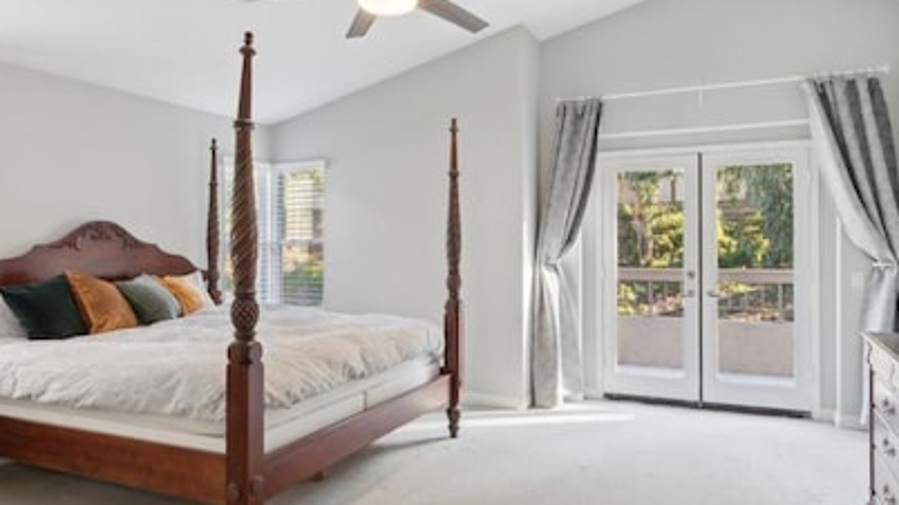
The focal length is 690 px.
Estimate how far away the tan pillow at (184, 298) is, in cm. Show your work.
Opposite edges: (169, 276), (195, 313)
Actual size ≈ 32.0 cm
Size in the image = √((195 − 169)² + (313 − 276)²) = 45 px
Distance from the camera = focal length × actual size ÷ size in the image = 690 × 32.0 ÷ 45 = 490.7 cm
